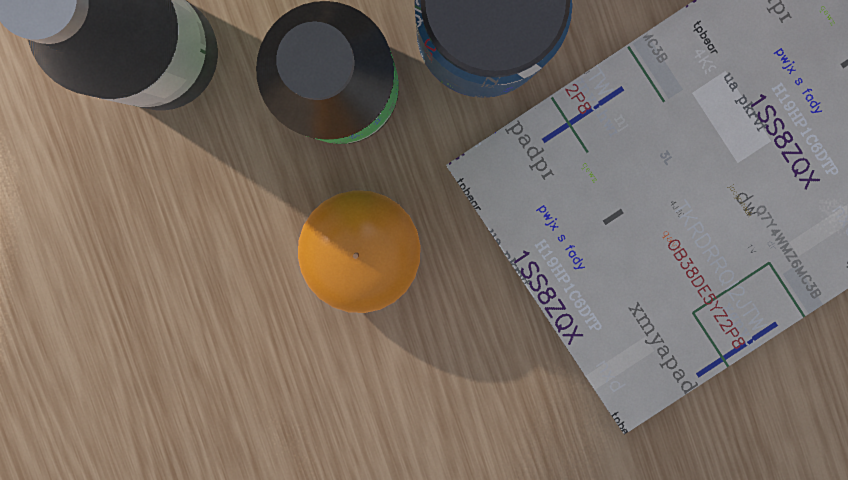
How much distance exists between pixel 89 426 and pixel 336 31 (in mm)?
295

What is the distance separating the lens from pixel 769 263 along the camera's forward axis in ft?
2.345

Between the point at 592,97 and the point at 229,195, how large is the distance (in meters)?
0.195

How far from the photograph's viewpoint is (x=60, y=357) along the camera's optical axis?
72.8cm

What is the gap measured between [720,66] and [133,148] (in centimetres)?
30.6

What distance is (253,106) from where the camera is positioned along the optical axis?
2.366ft

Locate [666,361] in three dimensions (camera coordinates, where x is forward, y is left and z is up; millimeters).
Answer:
(717, -125, -63)

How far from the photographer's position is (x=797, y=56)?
0.709 meters

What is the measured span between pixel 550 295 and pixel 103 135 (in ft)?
0.810

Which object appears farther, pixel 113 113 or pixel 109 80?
pixel 113 113

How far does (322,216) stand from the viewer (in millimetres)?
678

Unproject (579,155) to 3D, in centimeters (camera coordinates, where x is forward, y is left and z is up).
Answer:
(71.2, -8.0, 4.3)

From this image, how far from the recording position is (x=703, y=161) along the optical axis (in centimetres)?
71.2

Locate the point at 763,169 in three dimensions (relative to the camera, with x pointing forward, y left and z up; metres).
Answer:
(0.712, -0.174, 0.036)

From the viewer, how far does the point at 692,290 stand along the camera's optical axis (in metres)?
0.715

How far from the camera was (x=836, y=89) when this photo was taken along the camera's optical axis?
2.330 ft

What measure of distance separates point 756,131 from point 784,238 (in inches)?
2.24

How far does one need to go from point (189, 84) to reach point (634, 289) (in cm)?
24.8

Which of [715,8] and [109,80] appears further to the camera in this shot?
[715,8]

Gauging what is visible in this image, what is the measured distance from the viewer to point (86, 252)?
28.55 inches

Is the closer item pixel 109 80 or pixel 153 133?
pixel 109 80
